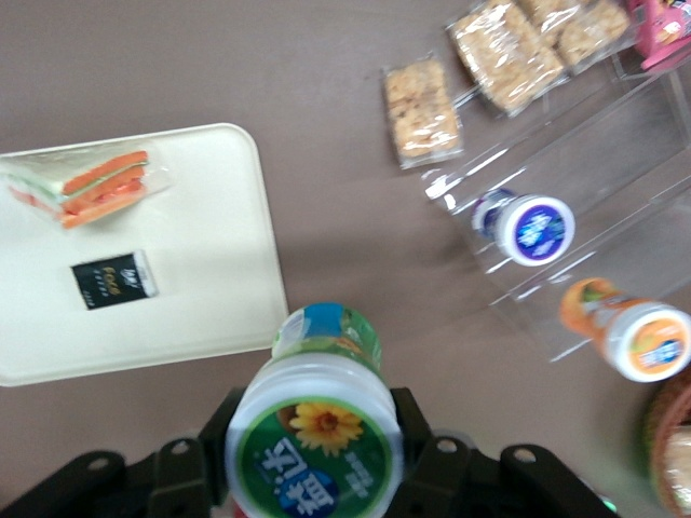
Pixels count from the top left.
Need depth of the spot at pixel column 24, row 432 from the camera. No need to be exact. Approx. 53 cm
Need depth of the spot at pixel column 594, row 181 from the camera. No need to be exact. Approx. 49 cm
Need depth of the spot at pixel column 454, row 131 from the camera. No need to be exact. Approx. 41 cm
